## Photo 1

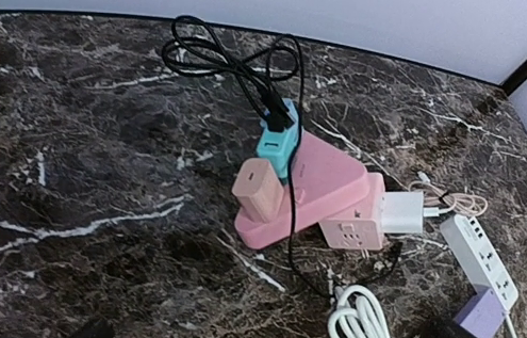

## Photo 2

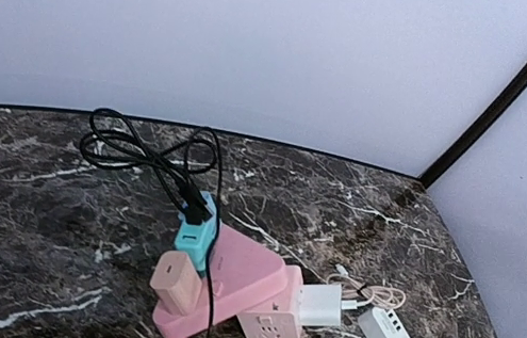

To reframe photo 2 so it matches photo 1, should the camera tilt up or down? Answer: Down
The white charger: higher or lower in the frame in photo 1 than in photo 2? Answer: Higher
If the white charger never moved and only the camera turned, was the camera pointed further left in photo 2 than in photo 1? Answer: No
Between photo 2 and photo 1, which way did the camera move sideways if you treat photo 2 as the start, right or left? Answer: Left
